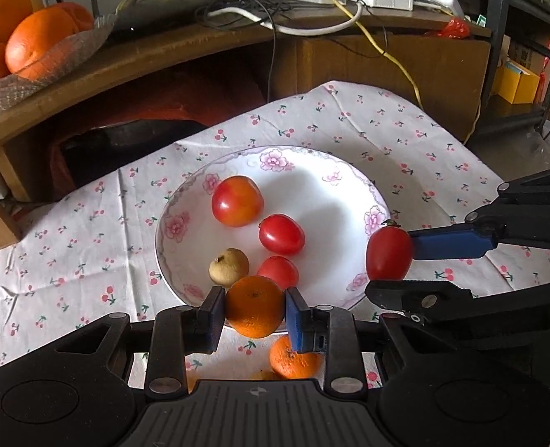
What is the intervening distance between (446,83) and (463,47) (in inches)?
3.23

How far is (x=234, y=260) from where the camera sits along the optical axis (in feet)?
0.693

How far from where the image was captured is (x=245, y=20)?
29.6 cm

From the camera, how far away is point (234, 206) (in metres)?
0.239

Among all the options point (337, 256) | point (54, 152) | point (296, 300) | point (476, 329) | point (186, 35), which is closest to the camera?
point (476, 329)

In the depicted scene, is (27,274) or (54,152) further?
(54,152)

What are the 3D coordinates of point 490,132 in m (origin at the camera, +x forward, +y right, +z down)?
(0.678, 0.604, -0.249)

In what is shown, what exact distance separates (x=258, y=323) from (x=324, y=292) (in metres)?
0.084

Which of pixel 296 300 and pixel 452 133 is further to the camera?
pixel 452 133

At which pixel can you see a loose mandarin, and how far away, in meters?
(294, 361), 0.170 meters

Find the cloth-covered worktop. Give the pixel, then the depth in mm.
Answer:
[424,143], 333 mm

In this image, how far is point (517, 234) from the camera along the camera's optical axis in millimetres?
114

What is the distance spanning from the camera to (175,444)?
1.55 inches

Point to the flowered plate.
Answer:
[279,168]

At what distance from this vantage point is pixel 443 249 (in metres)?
0.148

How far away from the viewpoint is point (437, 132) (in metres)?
0.341

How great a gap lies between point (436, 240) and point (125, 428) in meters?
0.158

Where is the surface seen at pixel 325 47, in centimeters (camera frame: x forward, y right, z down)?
(35.1, 6.8, -22.8)

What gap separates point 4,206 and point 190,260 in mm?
265

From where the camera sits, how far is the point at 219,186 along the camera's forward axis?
0.244m
